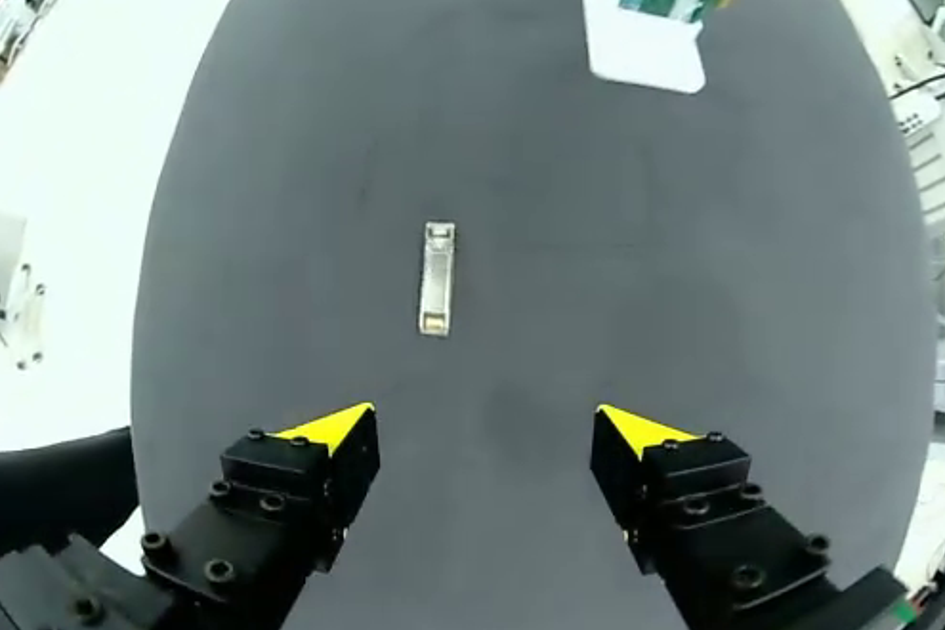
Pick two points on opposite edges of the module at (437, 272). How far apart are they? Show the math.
Actual span ≈ 5.8 cm
Edges: (433, 334), (441, 222)
Apparent span = sqrt((441 - 433)^2 + (334 - 222)^2) = 112 px
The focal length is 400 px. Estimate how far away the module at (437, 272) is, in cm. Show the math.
Distance = focal length * actual span / apparent span = 400 * 5.8 / 112 = 20.7 cm
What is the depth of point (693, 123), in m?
0.23
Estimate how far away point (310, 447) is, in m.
0.08
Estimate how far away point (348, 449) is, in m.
0.09
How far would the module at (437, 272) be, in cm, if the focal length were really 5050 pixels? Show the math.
Distance = focal length * actual span / apparent span = 5050 * 5.8 / 112 = 261.5 cm
